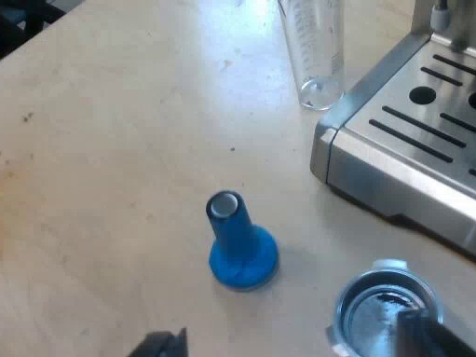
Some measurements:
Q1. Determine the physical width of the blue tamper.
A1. 1.7 inches

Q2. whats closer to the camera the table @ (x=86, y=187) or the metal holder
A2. The metal holder

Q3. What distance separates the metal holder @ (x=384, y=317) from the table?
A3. 11.3 inches

